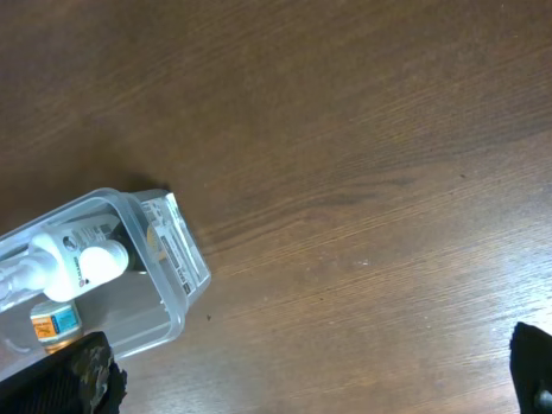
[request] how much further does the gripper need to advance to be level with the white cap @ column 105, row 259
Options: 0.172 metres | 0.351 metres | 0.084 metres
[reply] 0.172 metres
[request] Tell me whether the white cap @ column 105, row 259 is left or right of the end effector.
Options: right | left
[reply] left
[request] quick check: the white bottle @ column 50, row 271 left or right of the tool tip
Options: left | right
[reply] left
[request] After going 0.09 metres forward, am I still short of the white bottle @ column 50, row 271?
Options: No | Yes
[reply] Yes
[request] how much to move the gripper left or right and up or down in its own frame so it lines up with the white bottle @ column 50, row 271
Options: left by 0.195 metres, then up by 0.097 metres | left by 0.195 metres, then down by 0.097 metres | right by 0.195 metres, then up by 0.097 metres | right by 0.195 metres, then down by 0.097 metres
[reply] left by 0.195 metres, then down by 0.097 metres
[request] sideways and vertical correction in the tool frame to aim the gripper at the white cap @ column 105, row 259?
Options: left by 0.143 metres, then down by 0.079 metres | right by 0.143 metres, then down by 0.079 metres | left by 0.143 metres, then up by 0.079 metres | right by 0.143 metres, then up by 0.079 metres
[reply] left by 0.143 metres, then down by 0.079 metres
